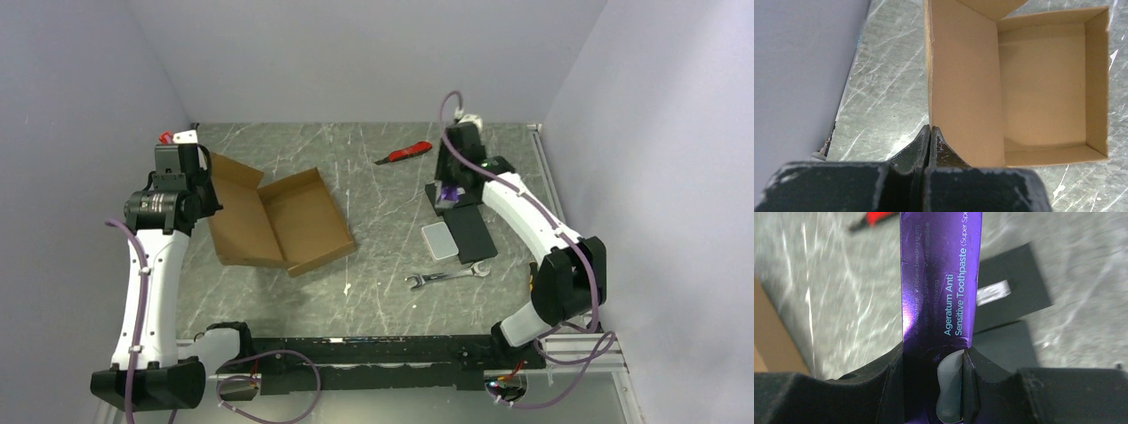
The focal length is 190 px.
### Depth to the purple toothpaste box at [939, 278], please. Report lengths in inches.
4.0

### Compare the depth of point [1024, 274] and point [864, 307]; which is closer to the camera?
point [1024, 274]

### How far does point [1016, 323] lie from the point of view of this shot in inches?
11.2

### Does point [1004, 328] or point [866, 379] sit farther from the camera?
point [1004, 328]

